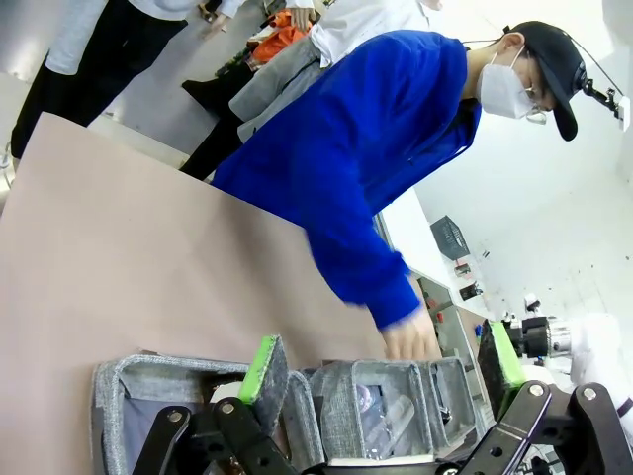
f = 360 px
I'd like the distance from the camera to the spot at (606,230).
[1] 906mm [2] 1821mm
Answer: 2
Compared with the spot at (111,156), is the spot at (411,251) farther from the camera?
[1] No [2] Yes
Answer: 2
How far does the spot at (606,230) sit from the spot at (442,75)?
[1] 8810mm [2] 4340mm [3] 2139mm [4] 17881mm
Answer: 3
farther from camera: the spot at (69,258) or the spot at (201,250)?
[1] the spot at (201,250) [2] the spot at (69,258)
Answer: 1
